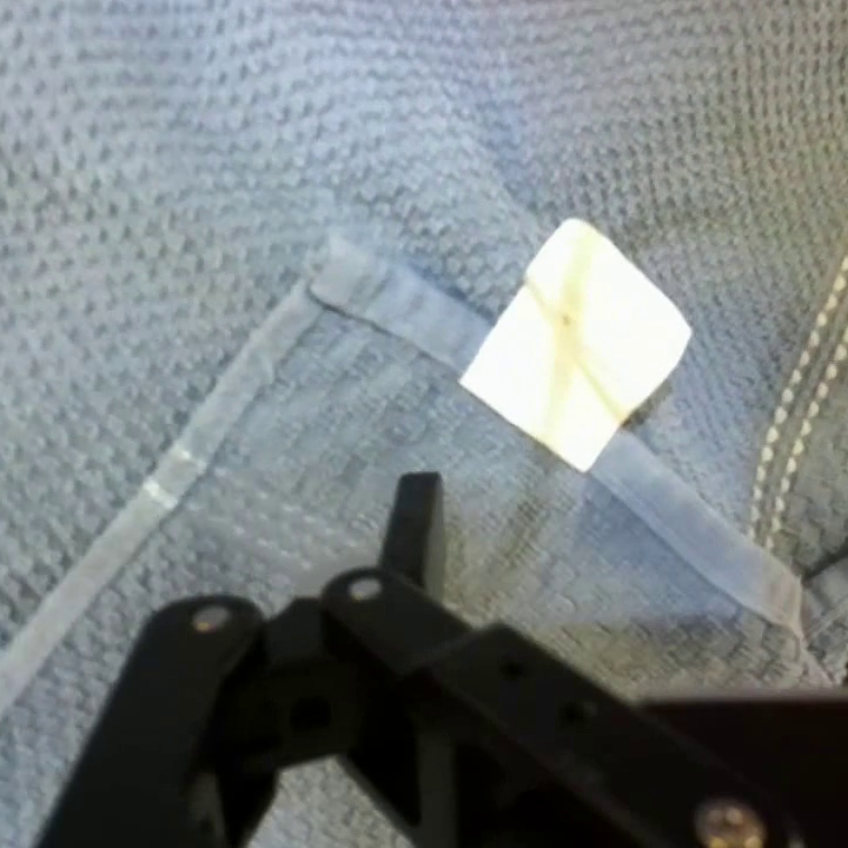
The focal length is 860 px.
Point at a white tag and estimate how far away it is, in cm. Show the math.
Location: (582, 349)
Opposite edges: (518, 425), (637, 269)
Size in the image = sqrt((637 - 518)^2 + (425 - 269)^2) = 196 px
True size: about 4.3 cm
Depth = focal length * true size / size in the image = 860 * 4.3 / 196 = 18.9 cm
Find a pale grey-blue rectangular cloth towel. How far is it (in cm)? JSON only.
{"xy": [158, 225], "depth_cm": 17.0}
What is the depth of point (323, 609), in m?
0.112
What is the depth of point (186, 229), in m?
0.172
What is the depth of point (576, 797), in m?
0.075
